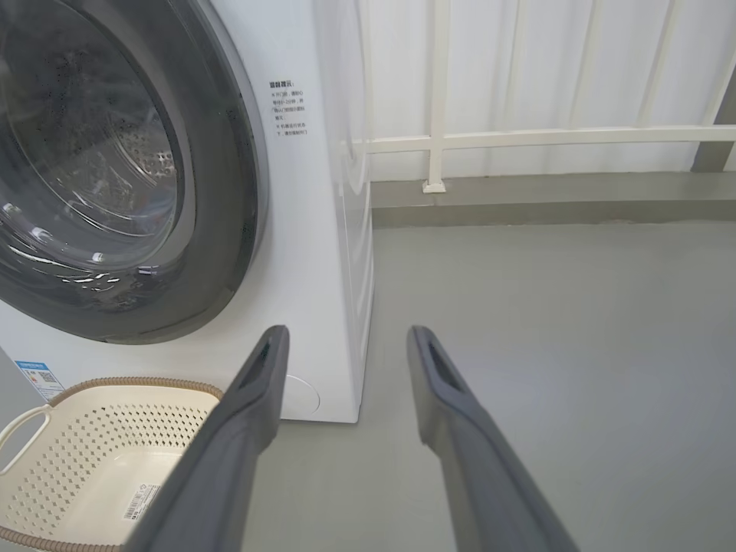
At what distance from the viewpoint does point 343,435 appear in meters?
0.57

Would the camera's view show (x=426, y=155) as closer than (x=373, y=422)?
No

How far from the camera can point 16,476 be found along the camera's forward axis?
42.0cm

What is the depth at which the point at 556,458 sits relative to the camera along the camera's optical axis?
1.750 feet

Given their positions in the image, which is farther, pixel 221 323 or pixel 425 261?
pixel 425 261

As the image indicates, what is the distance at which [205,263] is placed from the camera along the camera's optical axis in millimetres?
375

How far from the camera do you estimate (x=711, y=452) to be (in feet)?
1.74

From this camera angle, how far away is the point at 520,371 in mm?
673

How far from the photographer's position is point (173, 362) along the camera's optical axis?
516 millimetres

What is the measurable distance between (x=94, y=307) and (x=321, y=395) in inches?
12.38

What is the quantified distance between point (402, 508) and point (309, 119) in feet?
1.54

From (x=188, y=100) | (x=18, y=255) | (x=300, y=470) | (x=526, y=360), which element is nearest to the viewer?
(x=188, y=100)

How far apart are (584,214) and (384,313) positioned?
2.327ft

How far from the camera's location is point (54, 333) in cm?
50.7

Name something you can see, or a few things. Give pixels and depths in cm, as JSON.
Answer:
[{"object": "white railing", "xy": [535, 138], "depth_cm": 109.2}, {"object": "low grey kerb", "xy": [574, 203], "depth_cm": 111.6}]

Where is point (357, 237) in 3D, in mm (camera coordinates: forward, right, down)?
(520, -16, -52)

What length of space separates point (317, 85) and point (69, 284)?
1.244 feet

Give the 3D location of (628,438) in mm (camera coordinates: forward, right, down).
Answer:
(555, 366, 230)
